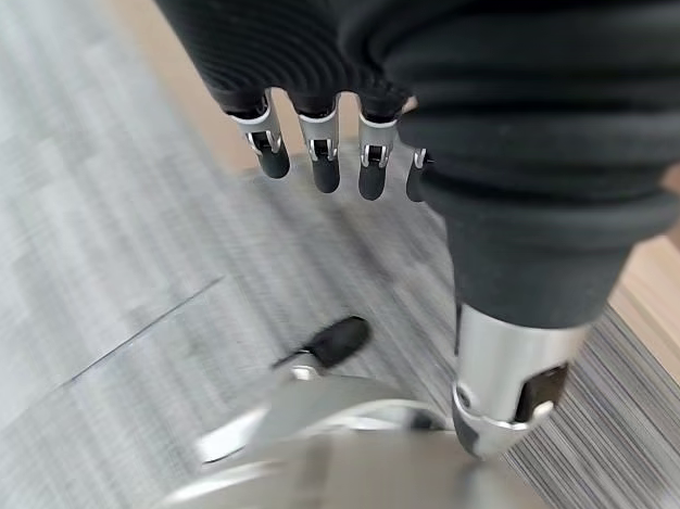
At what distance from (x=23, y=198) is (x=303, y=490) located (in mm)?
831

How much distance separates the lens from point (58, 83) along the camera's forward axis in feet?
2.44

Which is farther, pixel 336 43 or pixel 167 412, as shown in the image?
pixel 167 412

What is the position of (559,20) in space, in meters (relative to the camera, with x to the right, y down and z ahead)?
(0.026, -0.027, 0.041)

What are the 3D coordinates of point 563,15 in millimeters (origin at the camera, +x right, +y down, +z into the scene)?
(26, -28, 40)

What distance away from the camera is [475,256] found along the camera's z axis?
0.06 metres

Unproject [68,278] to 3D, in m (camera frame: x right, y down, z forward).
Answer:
(-0.492, 0.044, 0.630)

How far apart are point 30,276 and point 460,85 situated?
0.83 m

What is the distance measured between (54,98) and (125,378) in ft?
1.97

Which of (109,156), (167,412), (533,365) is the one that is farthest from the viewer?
(109,156)

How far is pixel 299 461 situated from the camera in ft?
0.52

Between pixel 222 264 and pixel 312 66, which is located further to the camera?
pixel 222 264

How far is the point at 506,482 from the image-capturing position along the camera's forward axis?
0.14 m

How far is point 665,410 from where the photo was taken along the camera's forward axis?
525 millimetres

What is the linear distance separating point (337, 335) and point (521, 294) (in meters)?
0.53

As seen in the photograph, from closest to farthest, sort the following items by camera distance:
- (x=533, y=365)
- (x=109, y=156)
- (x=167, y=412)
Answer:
1. (x=533, y=365)
2. (x=167, y=412)
3. (x=109, y=156)

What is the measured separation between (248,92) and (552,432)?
0.65 m

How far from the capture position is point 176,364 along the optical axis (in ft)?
1.91

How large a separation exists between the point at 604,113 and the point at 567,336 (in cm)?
3.9

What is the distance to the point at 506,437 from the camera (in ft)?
0.26

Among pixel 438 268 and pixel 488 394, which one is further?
pixel 438 268

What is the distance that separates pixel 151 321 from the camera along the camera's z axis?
601 mm

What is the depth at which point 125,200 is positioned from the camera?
0.66m
